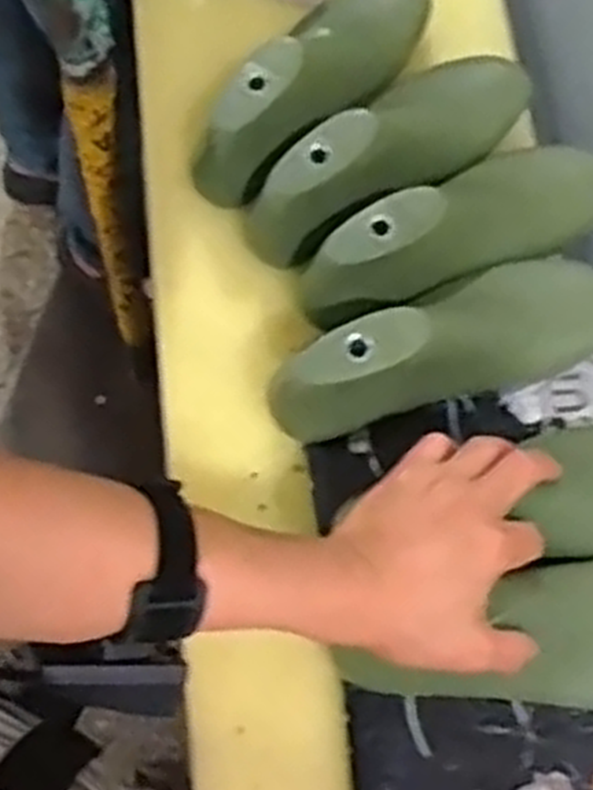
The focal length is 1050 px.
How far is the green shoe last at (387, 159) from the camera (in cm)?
66.2
